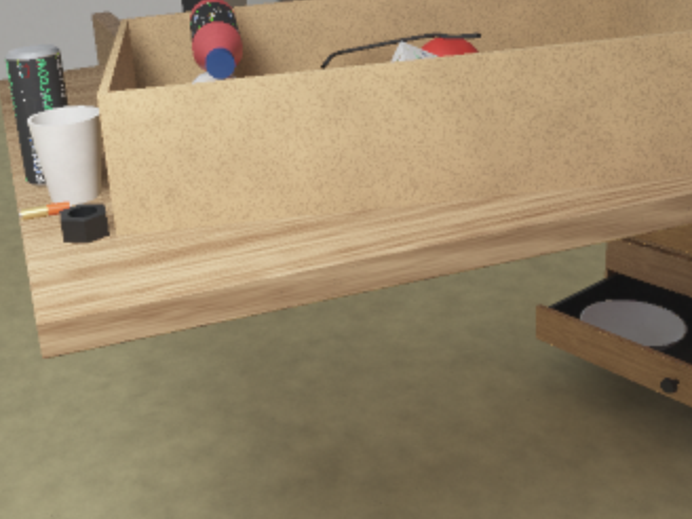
Please give distance of the bottle at 216,36 from the nut at 83,222. Answer in cm. No need to be exact. Spell it out.
thirty centimetres
Please give distance of the cup at 70,152 from pixel 363,39. Answer in cm. No need to be exact. Spell it out.
forty-six centimetres
Please give distance of pixel 560,70 from pixel 482,441. Answer in cm. No need to be exact. Spell it out.
one hundred twelve centimetres
Please give distance of pixel 146,184 from pixel 659,157. Answer in cm. No need to be exact. Spell it out.
forty-two centimetres
